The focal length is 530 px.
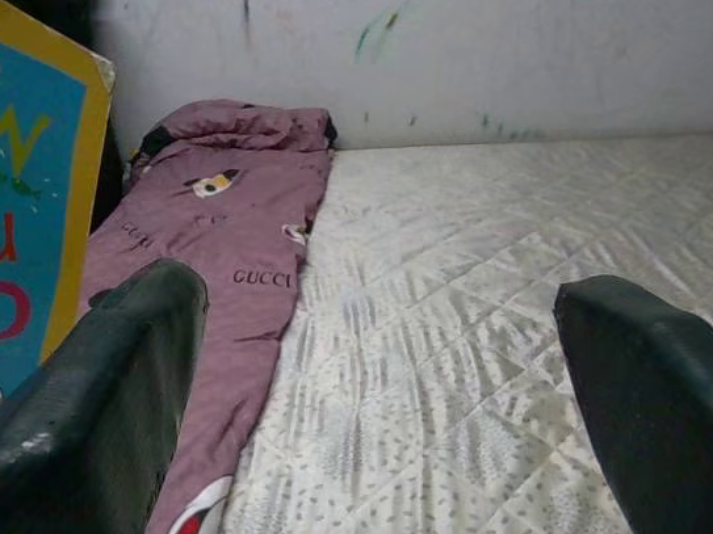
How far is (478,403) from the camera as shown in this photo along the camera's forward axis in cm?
61.4

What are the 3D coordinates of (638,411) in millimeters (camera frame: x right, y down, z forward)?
(40, 21, 77)

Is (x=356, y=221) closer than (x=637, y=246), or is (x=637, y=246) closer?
(x=637, y=246)

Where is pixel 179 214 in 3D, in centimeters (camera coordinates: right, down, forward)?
(-34.9, -10.3, 104.2)

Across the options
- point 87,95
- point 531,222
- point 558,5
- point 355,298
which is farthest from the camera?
point 558,5

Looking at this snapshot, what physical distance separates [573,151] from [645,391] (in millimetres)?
1352

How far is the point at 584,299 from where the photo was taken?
93 millimetres

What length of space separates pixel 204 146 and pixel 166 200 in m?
0.264

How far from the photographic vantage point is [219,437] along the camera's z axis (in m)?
0.567

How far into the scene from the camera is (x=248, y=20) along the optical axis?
4.159ft

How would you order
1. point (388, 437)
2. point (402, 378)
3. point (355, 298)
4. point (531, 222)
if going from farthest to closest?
point (531, 222) → point (355, 298) → point (402, 378) → point (388, 437)

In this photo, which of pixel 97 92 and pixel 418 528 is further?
pixel 418 528

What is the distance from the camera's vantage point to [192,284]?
0.092 metres

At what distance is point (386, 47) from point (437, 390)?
3.106 ft

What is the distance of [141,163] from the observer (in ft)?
4.397

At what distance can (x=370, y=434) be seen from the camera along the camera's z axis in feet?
1.918

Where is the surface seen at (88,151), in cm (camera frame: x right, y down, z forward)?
(-12.5, -5.4, 24.5)

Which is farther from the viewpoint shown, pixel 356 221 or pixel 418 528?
pixel 356 221

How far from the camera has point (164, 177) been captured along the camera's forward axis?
1214 mm

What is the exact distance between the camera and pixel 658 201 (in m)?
1.045

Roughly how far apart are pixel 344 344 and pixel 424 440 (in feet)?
0.619

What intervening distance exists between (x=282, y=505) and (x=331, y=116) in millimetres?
1057

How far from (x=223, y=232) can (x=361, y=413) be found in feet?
1.607
